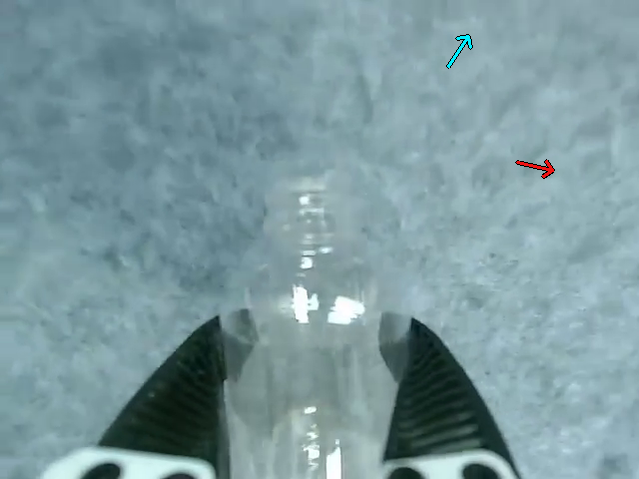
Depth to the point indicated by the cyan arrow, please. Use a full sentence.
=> The camera depth at the point indicated by the cyan arrow is 11.1 centimeters.
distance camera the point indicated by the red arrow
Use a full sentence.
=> The range from the camera to the point indicated by the red arrow is 12.2 centimeters.
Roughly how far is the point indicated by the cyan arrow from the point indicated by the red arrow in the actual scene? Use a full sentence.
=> In the real scene, the point indicated by the cyan arrow and the point indicated by the red arrow are separated by 4.2 centimeters, point to point.
